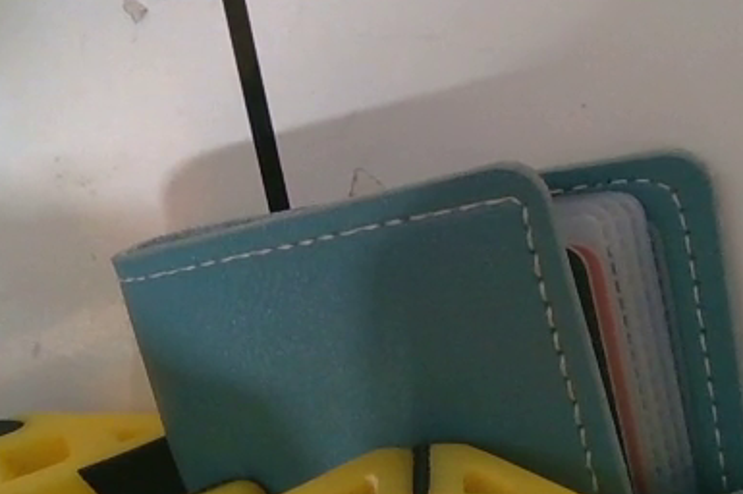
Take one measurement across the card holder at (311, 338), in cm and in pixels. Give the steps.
Physical size ≈ 7.9 cm
Edges: (171, 440), (729, 324)
Apparent size = √((729 − 171)² + (440 − 324)²) = 570 px
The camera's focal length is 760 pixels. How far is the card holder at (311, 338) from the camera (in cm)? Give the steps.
Depth = focal length × physical size / apparent size = 760 × 7.9 / 570 = 10.5 cm
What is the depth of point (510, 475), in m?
0.080
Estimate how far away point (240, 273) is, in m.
0.098
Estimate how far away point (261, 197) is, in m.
0.117
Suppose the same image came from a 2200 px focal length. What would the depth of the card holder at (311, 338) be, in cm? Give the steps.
Depth = focal length × physical size / apparent size = 2200 × 7.9 / 570 = 30.5 cm
